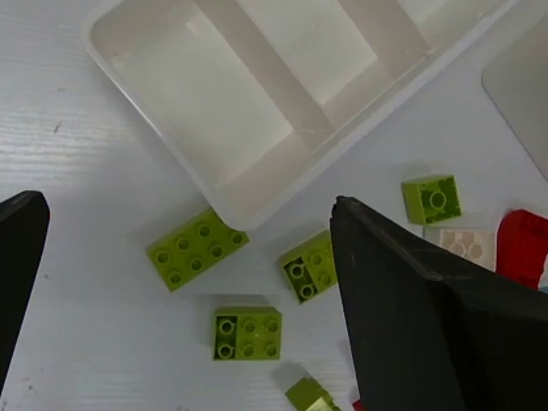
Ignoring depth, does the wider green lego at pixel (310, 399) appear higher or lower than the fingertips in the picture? Lower
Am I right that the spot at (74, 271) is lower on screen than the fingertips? Yes
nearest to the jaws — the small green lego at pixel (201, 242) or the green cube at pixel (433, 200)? The small green lego
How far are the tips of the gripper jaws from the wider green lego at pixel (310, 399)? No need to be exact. About 10 inches
